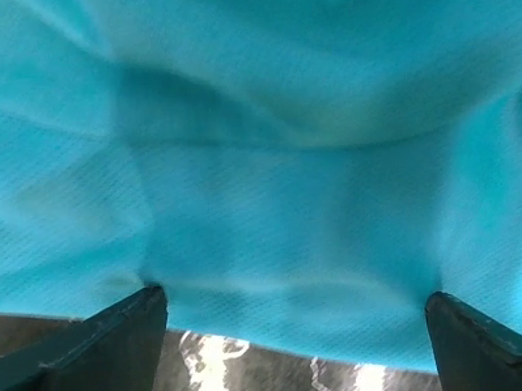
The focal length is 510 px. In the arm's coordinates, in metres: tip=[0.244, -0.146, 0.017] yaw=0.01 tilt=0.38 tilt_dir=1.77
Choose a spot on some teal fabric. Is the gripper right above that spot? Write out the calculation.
Teal fabric: pixel (310, 126)
Going straight down, the gripper lands at: (296, 304)
Offset right in the image ≈ 0.004 m
Offset up in the image ≈ 0.055 m
Image right, in the arm's axes = (cos(yaw), sin(yaw)) = (cos(0.01), sin(0.01)) = (1.000, 0.010)
Image up, in the arm's axes = (-sin(yaw), cos(yaw)) = (-0.010, 1.000)
Move = offset right × image right + offset up × image up = 0.004 × (1.000, 0.010) + 0.055 × (-0.010, 1.000) = (0.003, 0.055) m
Target = tip + move = (0.244, -0.146) + (0.003, 0.055) = (0.247, -0.091) m
Distance to move = √(0.003² + 0.055²) = 0.055 m
Lined up (within 0.02 m)? 0.055 ≥ 0.02, so no
